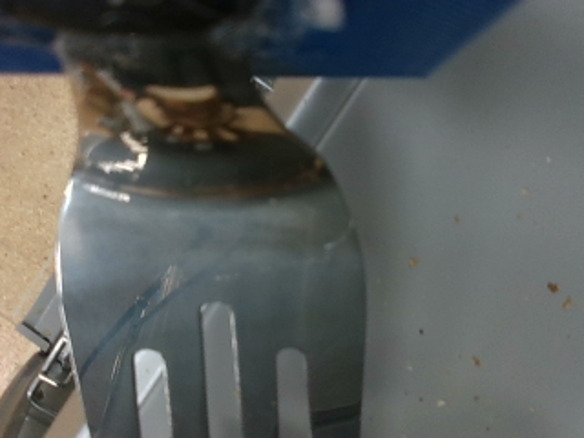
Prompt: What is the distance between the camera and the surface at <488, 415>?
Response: The surface at <488, 415> sits about 14.8 cm away.

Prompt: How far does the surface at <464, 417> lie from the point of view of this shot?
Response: 14.8 cm from the camera.

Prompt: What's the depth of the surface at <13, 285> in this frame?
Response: It's 38.1 cm away.

